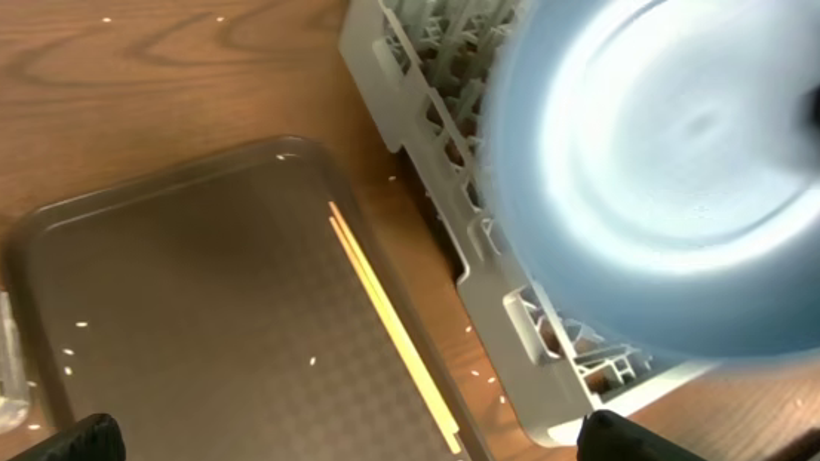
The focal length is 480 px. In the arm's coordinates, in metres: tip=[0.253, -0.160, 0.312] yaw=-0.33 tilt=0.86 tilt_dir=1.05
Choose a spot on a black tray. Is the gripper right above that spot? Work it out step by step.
Black tray: at (181, 276)
Spot straight below the gripper: (261, 455)
Gap right in the image ≈ -0.080 m
Gap up in the image ≈ 0.143 m
Image right, in the arm's axes = (cos(yaw), sin(yaw)) = (cos(-0.33), sin(-0.33)) = (0.946, -0.324)
Image up, in the arm's axes = (-sin(yaw), cos(yaw)) = (0.324, 0.946)
Move = gap right × image right + gap up × image up = -0.080 × (0.946, -0.324) + 0.143 × (0.324, 0.946) = (-0.029, 0.161) m
New position = tip + move = (0.253, -0.160) + (-0.029, 0.161) = (0.224, 0.001) m
Distance to move = √((-0.029)² + 0.161²) = 0.164 m
Lined up (within 0.02 m)? 0.164 ≥ 0.02, so no
